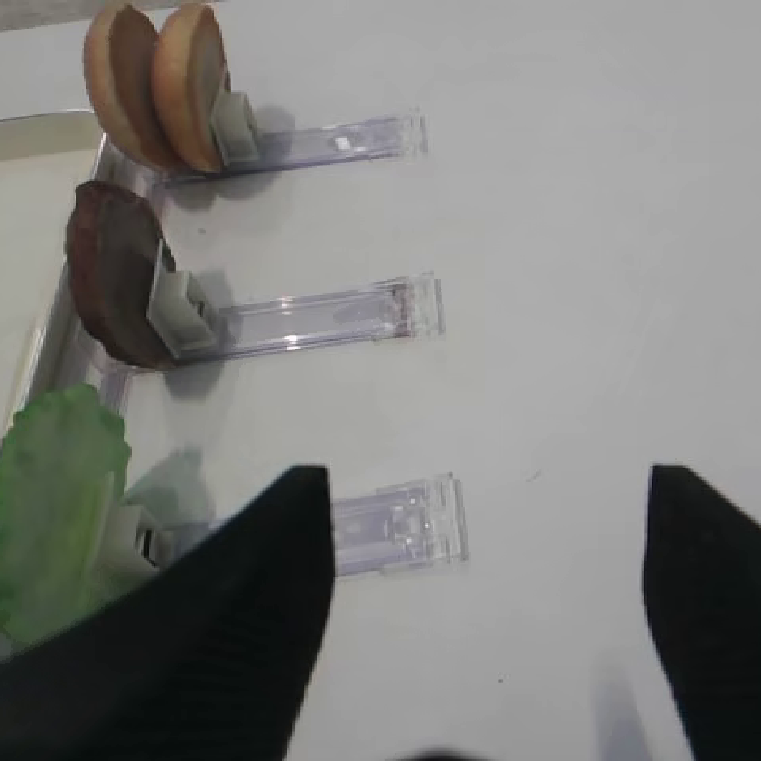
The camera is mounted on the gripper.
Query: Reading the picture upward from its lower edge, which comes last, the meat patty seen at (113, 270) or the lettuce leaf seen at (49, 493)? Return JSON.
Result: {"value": "the meat patty"}
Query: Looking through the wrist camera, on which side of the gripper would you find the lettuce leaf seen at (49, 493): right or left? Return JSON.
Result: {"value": "left"}
